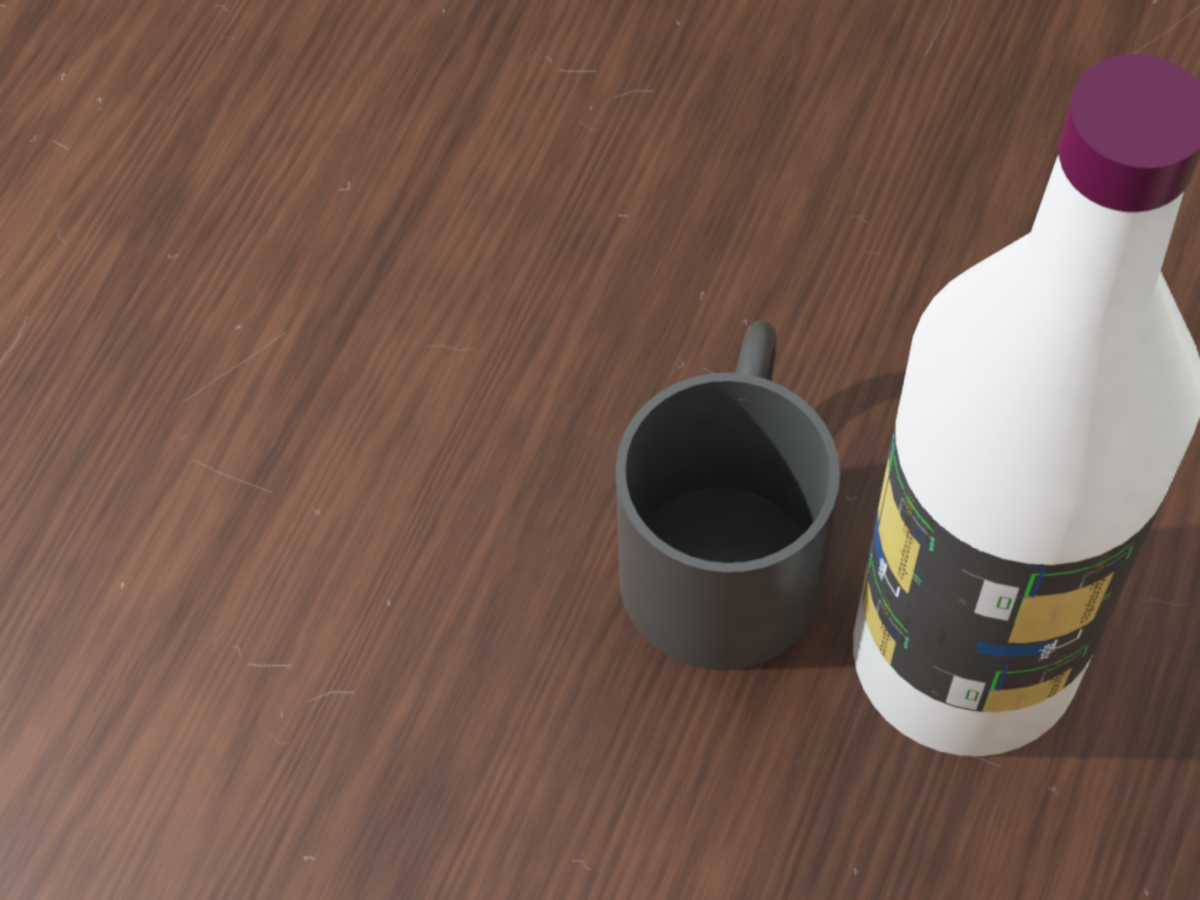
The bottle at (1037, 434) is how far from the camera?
about 554 mm
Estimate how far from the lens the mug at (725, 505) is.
about 770 mm
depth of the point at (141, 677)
about 750 mm
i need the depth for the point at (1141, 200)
about 486 mm
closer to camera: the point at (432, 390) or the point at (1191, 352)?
the point at (1191, 352)
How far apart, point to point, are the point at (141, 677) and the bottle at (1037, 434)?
about 336 mm
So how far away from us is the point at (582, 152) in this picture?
about 844 mm
